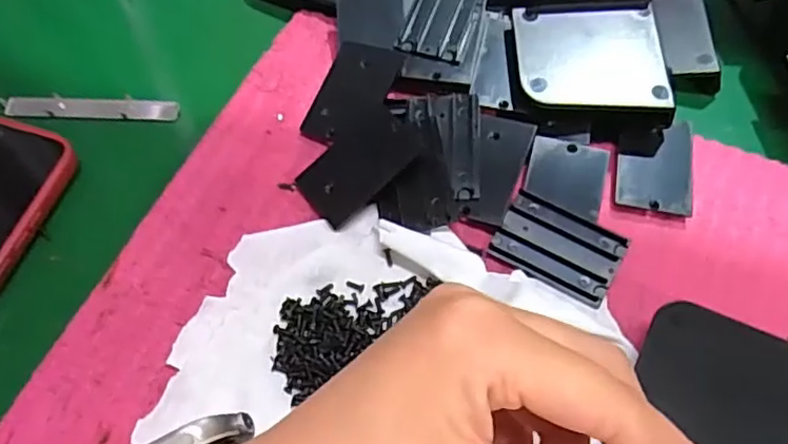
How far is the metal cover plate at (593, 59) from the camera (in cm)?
31.9
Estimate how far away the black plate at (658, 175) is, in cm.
31.5
